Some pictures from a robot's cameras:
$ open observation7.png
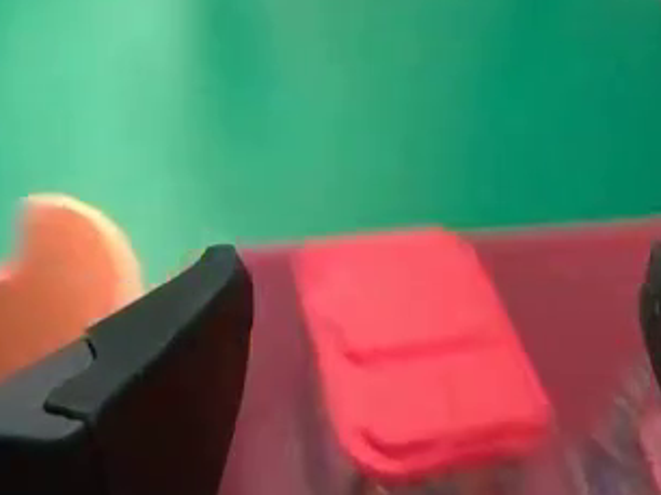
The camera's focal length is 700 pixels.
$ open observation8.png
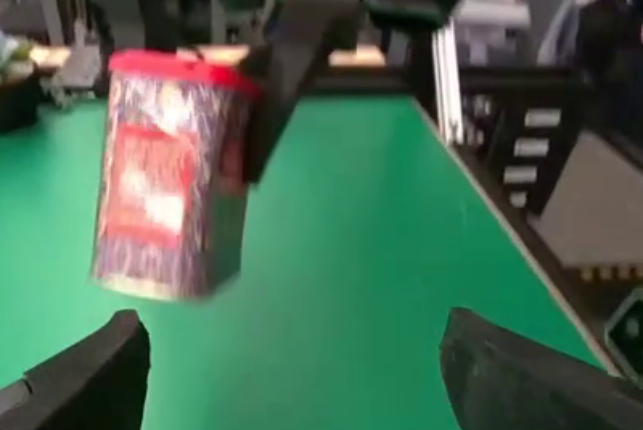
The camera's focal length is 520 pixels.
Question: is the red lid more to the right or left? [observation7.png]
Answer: Right.

